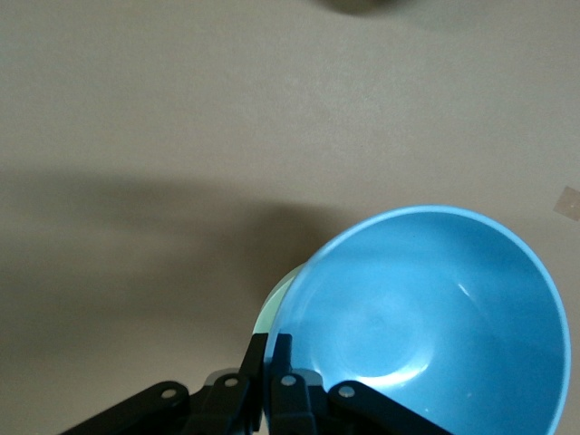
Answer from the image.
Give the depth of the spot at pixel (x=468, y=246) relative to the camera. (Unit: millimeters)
152 millimeters
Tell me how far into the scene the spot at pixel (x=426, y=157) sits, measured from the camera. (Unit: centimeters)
27.6 centimeters
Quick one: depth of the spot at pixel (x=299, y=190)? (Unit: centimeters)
26.8 centimeters
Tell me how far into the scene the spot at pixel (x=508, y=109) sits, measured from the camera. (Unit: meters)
0.276 meters
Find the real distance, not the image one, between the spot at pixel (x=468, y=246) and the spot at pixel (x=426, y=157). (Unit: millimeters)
142 millimeters
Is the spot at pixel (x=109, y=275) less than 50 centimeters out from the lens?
Yep
